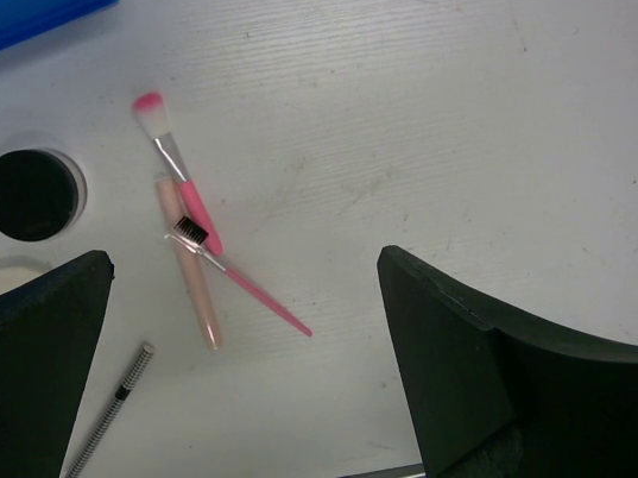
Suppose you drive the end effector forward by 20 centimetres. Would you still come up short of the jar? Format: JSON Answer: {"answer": false}
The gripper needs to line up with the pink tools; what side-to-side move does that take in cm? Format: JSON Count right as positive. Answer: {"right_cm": -4.4}
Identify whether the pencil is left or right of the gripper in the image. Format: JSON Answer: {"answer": "left"}
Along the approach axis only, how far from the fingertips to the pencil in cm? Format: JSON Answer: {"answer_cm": 1.9}
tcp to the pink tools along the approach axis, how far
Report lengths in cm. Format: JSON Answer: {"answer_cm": 12.6}
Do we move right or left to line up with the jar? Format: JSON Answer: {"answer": "left"}
